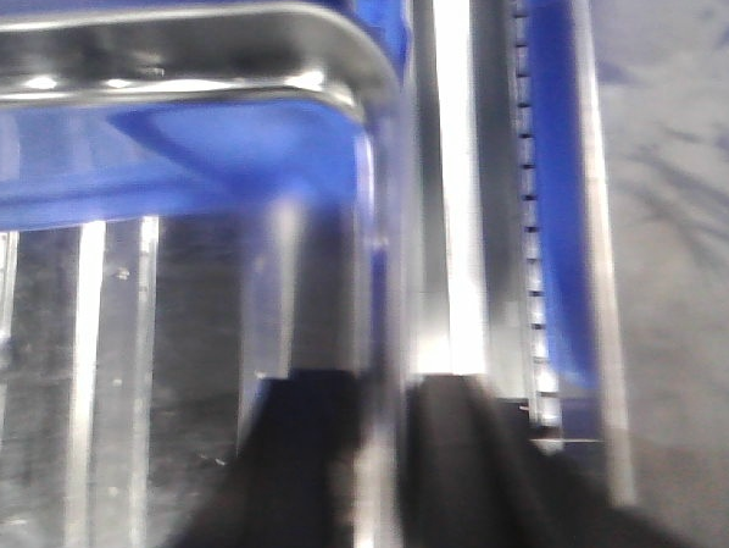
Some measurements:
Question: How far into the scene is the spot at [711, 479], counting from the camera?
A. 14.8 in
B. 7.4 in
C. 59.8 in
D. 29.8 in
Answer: B.

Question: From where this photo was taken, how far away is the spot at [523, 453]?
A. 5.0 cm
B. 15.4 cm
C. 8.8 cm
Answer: C.

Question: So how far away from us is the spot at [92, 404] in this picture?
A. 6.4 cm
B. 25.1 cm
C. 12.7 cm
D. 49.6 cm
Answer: B.

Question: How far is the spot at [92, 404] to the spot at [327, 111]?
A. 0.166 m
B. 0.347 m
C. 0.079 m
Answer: A.

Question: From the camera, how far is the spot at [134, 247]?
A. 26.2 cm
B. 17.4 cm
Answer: A.

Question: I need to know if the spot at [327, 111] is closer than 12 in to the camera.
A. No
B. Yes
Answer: B.

